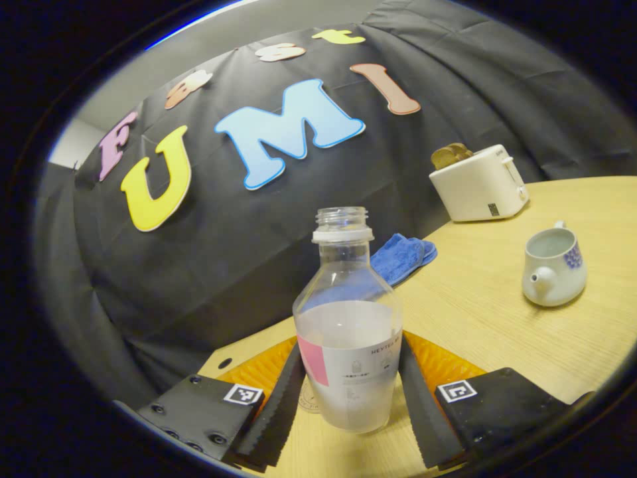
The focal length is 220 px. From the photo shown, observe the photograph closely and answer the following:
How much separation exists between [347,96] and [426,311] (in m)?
0.702

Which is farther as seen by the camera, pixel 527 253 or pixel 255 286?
pixel 255 286

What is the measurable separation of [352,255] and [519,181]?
0.480 m

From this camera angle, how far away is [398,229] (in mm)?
566

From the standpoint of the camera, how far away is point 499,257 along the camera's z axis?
250 mm

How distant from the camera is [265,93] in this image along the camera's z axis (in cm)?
53.6

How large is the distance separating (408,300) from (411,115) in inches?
25.01

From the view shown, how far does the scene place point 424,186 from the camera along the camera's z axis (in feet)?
1.809

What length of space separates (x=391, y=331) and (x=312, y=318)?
0.131ft

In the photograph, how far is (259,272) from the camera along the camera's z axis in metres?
0.576

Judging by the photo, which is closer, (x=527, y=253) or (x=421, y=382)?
(x=421, y=382)

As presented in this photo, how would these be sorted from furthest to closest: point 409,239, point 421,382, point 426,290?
point 409,239 → point 426,290 → point 421,382

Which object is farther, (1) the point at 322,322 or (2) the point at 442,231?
(2) the point at 442,231

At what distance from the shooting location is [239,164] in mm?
553

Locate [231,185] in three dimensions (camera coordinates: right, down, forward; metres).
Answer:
(-0.253, -0.173, 0.559)

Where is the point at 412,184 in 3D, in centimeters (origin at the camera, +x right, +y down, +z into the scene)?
(26.8, -18.1, 55.2)

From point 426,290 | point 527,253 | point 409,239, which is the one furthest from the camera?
point 409,239

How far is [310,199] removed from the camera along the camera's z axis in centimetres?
55.8

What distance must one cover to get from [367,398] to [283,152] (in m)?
0.612

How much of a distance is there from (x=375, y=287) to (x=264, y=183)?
20.86 inches

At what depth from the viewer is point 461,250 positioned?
1.190 feet

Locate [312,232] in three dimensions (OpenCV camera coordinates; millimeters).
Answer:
(-17, -21, 561)

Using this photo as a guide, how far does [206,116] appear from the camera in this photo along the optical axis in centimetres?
54.7
